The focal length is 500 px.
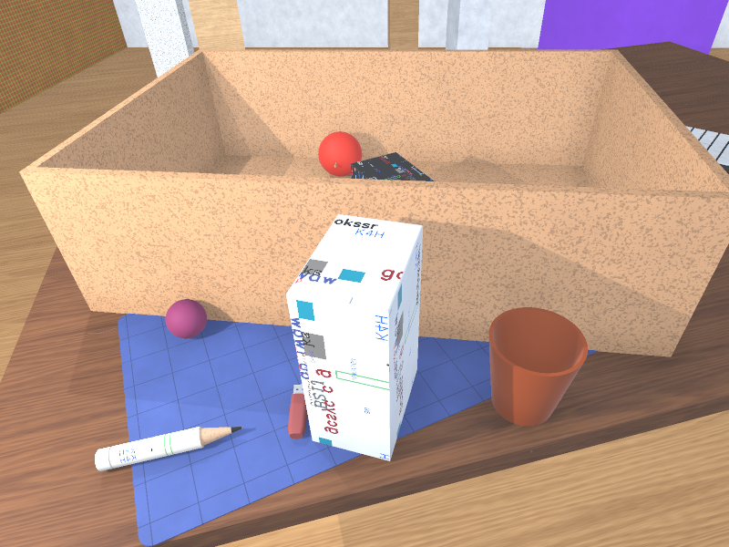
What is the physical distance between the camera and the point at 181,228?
46.1 centimetres

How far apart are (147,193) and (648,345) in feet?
1.57

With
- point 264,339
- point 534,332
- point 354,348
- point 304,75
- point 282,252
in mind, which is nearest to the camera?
point 354,348

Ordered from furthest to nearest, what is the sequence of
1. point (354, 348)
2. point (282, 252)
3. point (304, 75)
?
point (304, 75) → point (282, 252) → point (354, 348)

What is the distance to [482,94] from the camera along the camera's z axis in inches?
28.55

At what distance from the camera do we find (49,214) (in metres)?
0.47

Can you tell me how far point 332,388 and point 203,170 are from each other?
53.2cm

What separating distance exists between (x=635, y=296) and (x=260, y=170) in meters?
0.58

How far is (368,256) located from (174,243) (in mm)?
228

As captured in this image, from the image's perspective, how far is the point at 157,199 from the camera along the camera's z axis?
0.44 m

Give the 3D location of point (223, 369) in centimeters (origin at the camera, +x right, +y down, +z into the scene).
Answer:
(-13.5, 9.2, 47.8)

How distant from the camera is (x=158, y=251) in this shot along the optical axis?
1.583ft

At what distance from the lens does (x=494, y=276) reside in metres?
0.44

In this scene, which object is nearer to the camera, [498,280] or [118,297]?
[498,280]

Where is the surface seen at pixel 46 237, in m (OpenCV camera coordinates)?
(-1.171, -0.132, 1.831)

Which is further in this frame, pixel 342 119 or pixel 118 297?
pixel 342 119

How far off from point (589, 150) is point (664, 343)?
37.6cm

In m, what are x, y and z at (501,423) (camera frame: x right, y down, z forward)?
(0.116, 0.127, 0.421)

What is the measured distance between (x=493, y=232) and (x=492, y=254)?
2.3 cm

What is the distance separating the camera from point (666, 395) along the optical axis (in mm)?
437

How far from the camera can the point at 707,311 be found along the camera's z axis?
0.52 meters

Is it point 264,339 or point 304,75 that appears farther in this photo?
point 304,75

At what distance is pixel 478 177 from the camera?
2.476 feet
